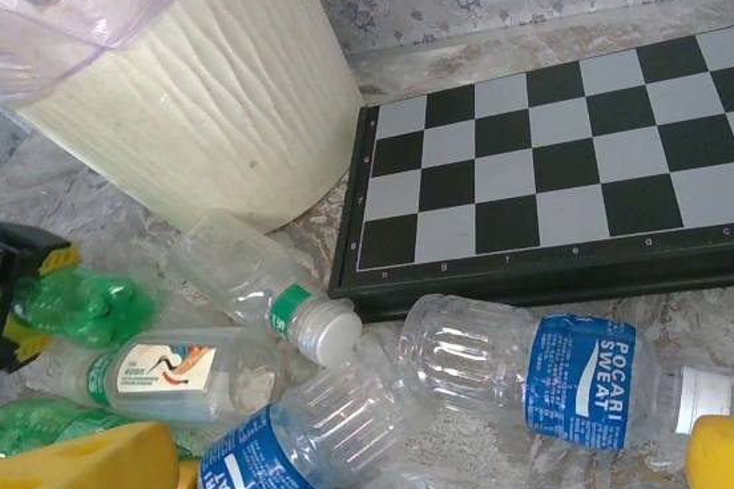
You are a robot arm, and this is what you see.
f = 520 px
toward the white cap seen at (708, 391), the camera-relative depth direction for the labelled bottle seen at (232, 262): closer
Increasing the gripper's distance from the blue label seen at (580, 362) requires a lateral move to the left.
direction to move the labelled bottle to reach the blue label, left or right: right
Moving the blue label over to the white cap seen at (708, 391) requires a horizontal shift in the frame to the right.
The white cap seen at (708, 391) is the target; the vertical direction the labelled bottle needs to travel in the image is down.
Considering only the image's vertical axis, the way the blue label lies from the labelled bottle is down.
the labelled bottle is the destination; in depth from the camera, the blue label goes farther
